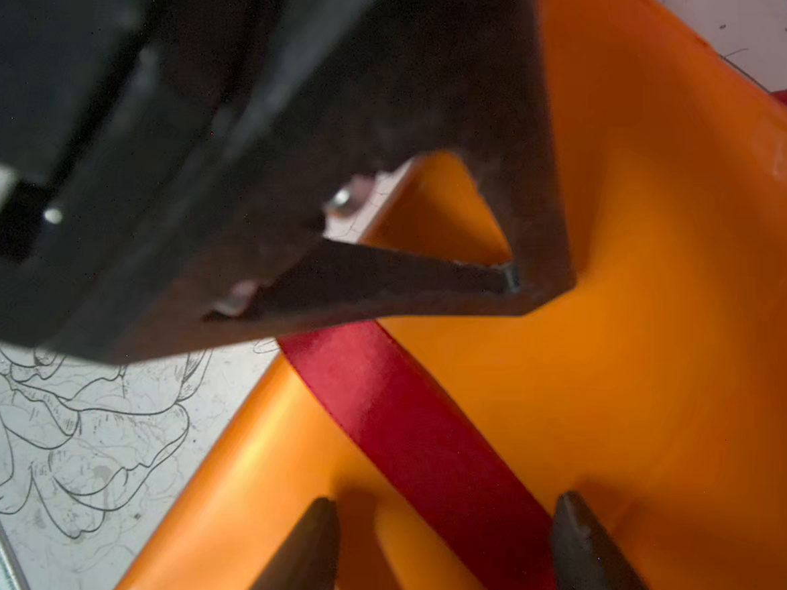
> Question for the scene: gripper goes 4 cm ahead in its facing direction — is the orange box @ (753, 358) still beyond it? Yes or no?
No.
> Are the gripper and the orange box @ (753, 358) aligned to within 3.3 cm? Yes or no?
No.
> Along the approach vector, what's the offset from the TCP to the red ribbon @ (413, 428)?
0.8 cm.
